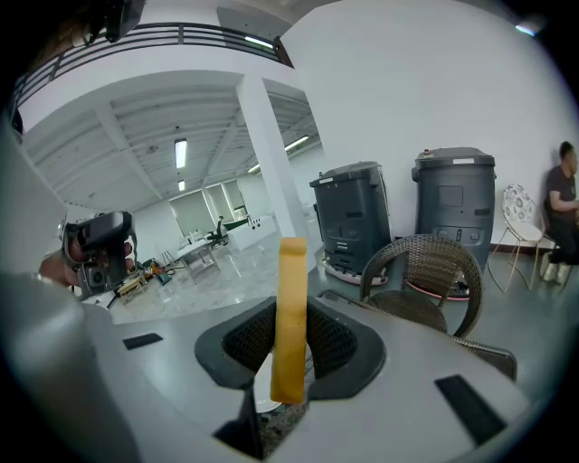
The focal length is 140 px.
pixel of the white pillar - <270, 155>
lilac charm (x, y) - No lilac charm visible.
